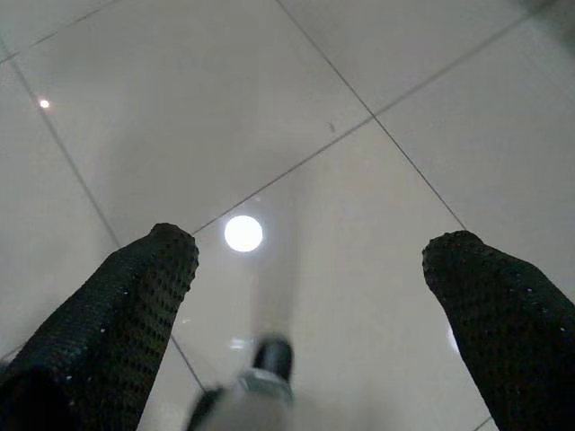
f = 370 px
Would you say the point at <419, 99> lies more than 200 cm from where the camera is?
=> nope
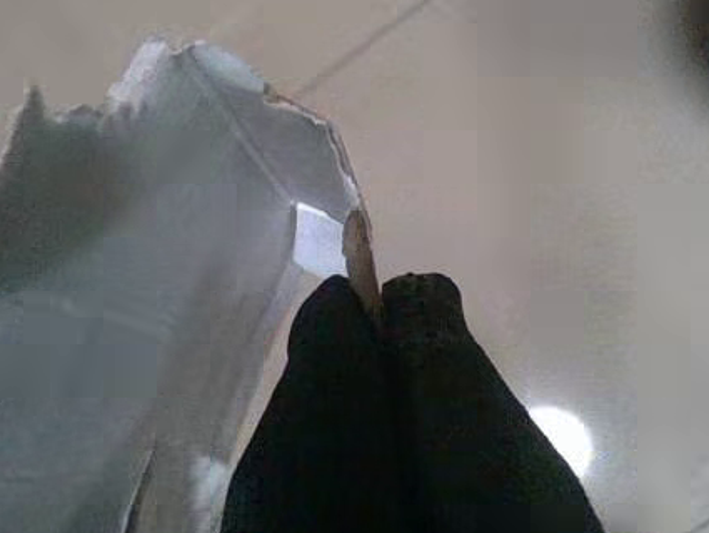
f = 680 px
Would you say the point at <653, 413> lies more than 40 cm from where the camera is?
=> yep
